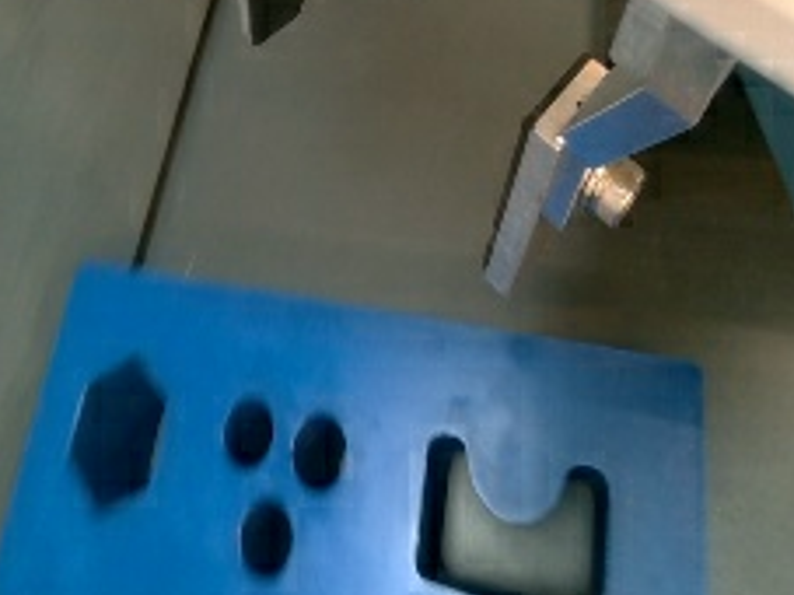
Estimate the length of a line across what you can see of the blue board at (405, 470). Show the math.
Physical size ≈ 23.1 cm
Edge pixels: (22, 470), (701, 470)
Size in pixels = 701 - 22 = 679 px
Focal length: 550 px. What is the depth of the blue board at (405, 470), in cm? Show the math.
Depth = focal length × physical size / size in pixels = 550 × 23.1 / 679 = 18.7 cm
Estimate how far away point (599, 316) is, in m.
0.21
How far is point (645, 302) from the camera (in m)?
0.21
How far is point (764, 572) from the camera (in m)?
0.17
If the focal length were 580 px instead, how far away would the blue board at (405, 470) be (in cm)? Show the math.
Depth = focal length × physical size / size in pixels = 580 × 23.1 / 679 = 19.7 cm
